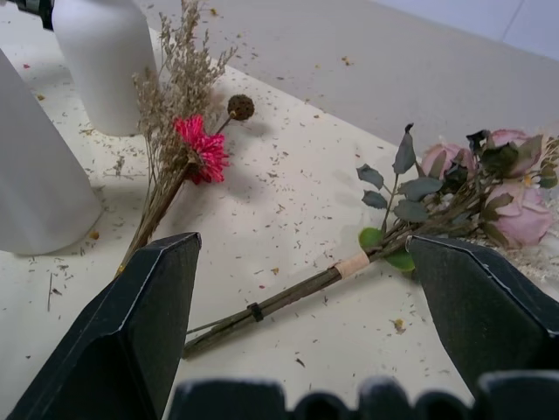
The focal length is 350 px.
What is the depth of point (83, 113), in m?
0.37
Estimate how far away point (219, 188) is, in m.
0.32
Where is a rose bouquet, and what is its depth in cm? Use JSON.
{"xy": [474, 190], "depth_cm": 25.8}
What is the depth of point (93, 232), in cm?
27.2
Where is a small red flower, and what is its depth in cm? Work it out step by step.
Position in the image: (208, 146)
Endpoints: (194, 116), (215, 181)
Apparent size = √((215 − 194)² + (181 − 116)²) = 68 px
Physical size ≈ 5.5 cm
Depth = focal length × physical size / apparent size = 350 × 5.5 / 68 = 28.3 cm
